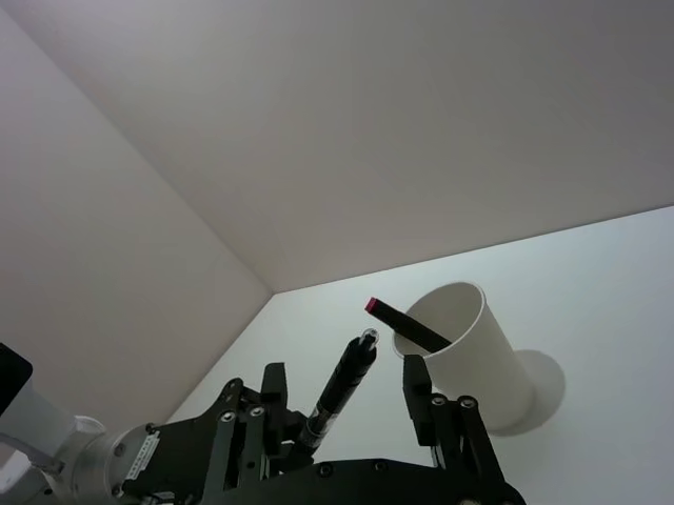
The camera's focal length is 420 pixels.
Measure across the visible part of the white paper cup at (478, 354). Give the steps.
Actual size ~ 12.6 cm
Endpoints: (416, 302), (532, 399)
Size in pixels = sqrt((532 - 416)**2 + (399 - 302)**2) = 151 px
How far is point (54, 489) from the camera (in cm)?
30.9
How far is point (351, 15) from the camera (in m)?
0.472
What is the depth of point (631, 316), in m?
0.366
